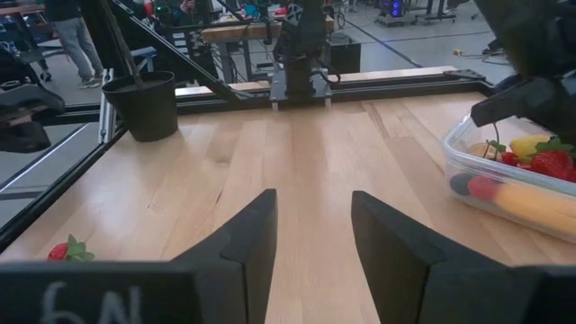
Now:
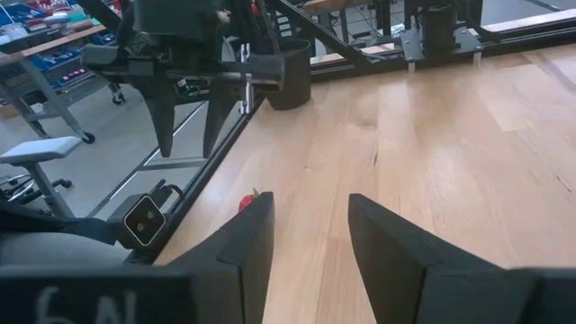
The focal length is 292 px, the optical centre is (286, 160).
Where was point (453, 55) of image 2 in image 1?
[309, 98]
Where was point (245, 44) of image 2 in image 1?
[108, 69]
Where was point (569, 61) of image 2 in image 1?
[389, 113]
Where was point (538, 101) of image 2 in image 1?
[361, 145]
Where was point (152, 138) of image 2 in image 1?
[15, 159]
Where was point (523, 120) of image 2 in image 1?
[347, 161]
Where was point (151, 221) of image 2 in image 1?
out of view
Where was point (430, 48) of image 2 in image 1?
[292, 90]
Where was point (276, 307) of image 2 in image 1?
out of view
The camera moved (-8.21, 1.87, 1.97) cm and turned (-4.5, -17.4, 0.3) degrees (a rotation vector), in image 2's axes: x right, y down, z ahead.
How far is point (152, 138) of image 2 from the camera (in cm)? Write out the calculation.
Same point in image 1: (15, 159)
Lens distortion: small
Corrected for the turn = (15, 159) rotated by (4.5, 17.4, -0.3) degrees = (146, 139)
Parallax in x = 146 - 152 = -6 px, too small to triangulate
Estimated depth ~ 290.0 cm
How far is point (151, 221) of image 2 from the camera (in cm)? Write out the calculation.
Same point in image 1: out of view, so can't triangulate
Estimated depth ~ 32.9 cm
